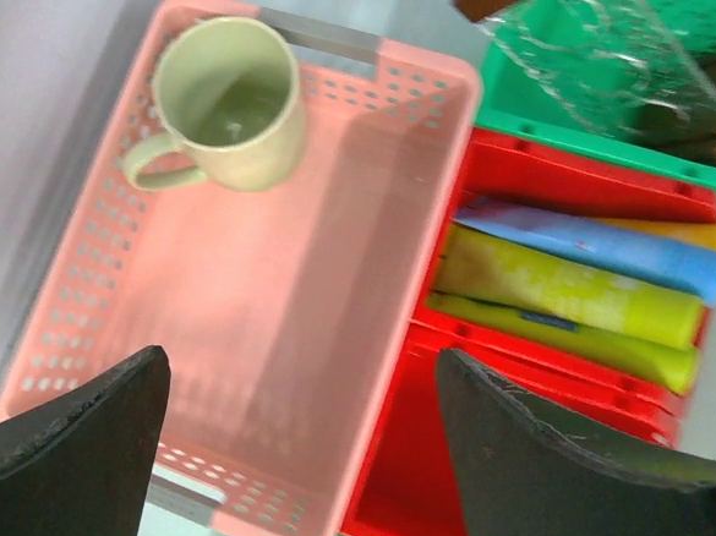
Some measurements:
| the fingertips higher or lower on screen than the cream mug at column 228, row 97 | lower |
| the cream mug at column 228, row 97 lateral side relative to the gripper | left |
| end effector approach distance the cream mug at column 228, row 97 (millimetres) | 283 |
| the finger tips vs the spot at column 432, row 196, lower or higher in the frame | lower |
